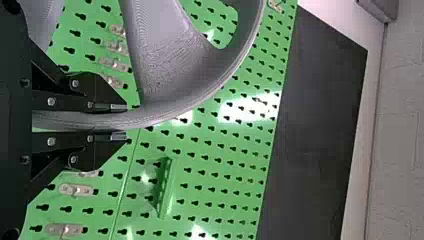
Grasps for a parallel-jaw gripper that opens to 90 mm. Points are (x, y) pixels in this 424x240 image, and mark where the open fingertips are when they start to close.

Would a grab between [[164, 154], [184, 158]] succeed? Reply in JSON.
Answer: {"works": false, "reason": "off_balance"}

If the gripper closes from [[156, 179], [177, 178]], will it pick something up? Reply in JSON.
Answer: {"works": true}

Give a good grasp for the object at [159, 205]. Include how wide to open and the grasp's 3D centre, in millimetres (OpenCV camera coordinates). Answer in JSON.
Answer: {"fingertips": [[154, 183], [176, 188]], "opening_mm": 65, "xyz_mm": [-134, 182, 614]}

